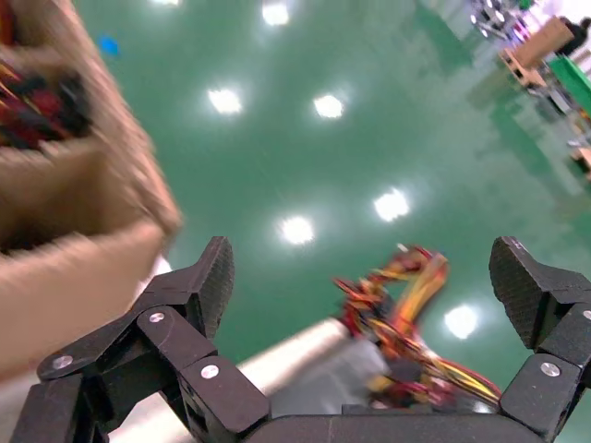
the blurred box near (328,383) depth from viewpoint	313 mm
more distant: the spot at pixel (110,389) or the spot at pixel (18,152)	the spot at pixel (18,152)
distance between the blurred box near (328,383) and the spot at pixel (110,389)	246 mm
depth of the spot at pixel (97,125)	304 mm
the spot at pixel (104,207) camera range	323 mm
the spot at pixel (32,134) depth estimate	293 mm
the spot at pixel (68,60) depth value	318 mm
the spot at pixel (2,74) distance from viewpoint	290 mm
